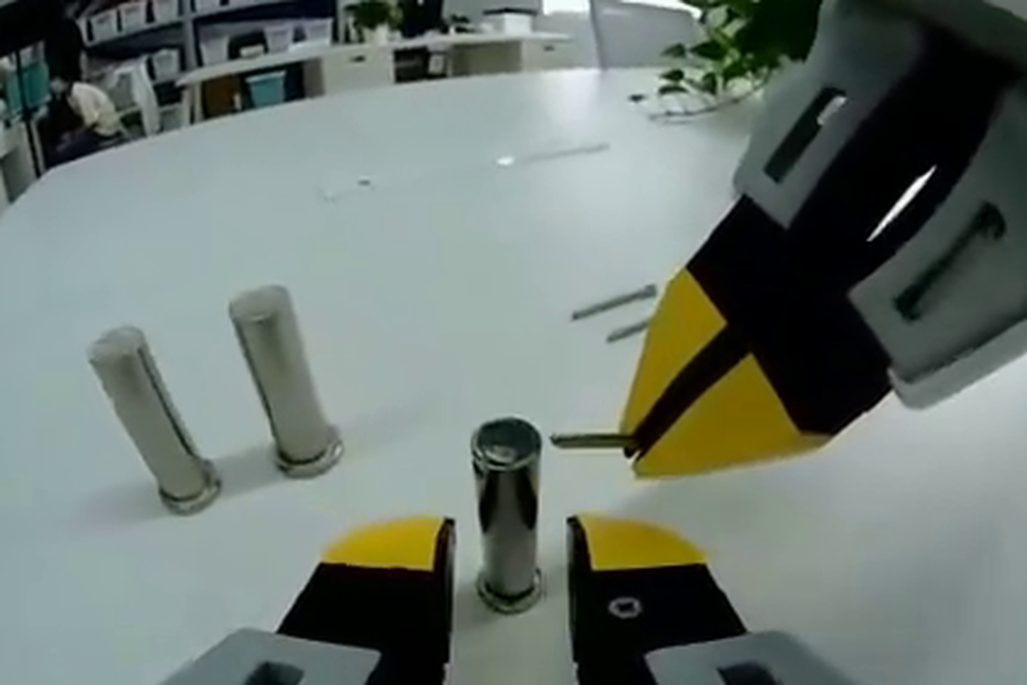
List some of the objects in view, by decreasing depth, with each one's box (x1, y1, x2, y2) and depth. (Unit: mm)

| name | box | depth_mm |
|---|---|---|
| white storage bin | [120, 0, 149, 32] | 3279 |
| white storage bin | [88, 10, 120, 44] | 3159 |
| shiny metal cylinder | [229, 285, 342, 478] | 159 |
| shiny metal cylinder | [88, 327, 220, 514] | 117 |
| shiny metal cylinder | [471, 417, 542, 614] | 94 |

